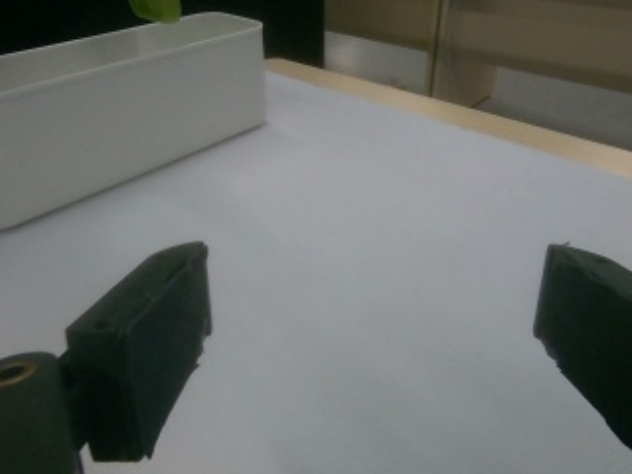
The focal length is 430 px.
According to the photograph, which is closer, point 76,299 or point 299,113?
point 76,299

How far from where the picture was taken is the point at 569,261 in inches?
3.37

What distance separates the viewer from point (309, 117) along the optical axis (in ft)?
1.493

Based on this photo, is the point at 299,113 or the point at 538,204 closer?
the point at 538,204

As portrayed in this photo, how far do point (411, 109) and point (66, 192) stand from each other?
1.210 ft

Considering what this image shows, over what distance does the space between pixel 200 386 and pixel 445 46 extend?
1.786m

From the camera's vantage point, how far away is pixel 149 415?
0.069 metres

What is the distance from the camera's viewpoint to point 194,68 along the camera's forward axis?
0.360m

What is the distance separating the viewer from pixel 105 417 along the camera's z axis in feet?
0.217

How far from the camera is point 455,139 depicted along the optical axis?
40.2cm

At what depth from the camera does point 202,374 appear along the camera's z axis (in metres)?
0.221

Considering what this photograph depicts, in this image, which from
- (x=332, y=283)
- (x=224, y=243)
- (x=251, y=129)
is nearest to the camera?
(x=332, y=283)

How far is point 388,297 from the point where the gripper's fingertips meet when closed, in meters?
0.147

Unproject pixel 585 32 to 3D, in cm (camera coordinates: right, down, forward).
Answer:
(86.3, -65.5, 132.9)

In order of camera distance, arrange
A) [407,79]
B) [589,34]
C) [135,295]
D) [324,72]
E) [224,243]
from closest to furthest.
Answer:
[135,295] → [224,243] → [324,72] → [589,34] → [407,79]

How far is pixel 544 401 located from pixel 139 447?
0.192 m

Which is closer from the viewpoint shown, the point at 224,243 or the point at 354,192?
the point at 224,243

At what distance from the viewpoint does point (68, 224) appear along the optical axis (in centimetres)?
32.7

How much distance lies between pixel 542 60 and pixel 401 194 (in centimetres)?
146.2

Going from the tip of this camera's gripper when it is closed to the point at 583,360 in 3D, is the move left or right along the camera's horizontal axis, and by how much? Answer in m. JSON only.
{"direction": "right", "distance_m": 0.040}

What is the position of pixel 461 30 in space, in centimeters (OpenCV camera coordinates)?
(55.7, -79.1, 161.4)

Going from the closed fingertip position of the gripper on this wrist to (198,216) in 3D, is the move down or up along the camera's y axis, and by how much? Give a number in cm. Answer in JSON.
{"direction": "up", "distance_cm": 2.2}

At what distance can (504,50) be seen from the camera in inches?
60.63

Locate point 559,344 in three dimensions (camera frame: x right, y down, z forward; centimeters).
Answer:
(5.2, 2.3, 9.0)

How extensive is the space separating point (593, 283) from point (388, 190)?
26.6 cm

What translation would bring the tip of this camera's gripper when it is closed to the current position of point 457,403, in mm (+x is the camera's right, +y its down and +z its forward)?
(53, 72, 87)

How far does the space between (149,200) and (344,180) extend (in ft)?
0.518
